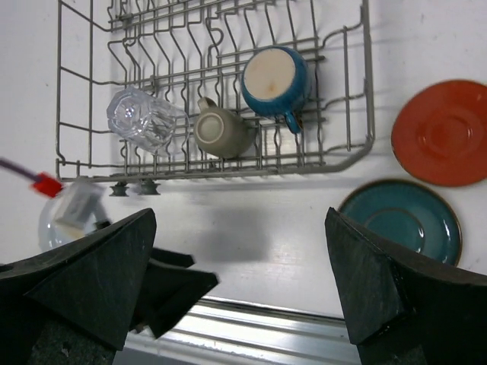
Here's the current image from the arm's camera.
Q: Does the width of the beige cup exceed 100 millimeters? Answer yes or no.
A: No.
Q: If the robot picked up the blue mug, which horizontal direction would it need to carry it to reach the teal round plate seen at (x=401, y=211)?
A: Right.
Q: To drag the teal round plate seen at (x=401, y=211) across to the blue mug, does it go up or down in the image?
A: Up.
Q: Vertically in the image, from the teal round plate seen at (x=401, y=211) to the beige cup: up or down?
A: Up.
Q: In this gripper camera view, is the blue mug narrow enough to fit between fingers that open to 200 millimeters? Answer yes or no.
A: Yes.
